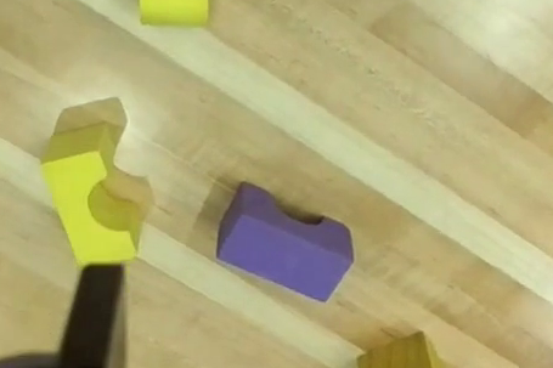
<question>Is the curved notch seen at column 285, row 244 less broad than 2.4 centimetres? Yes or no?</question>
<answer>No.</answer>
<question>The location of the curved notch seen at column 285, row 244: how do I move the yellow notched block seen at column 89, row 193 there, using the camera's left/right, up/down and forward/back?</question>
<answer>Right: 11.6 centimetres, down: 3.0 centimetres, forward: 0.5 centimetres.</answer>
